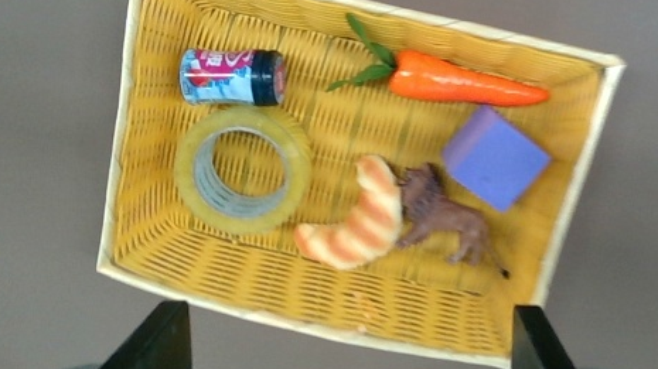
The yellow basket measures 383 mm across.
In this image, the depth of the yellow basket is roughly 518 mm.
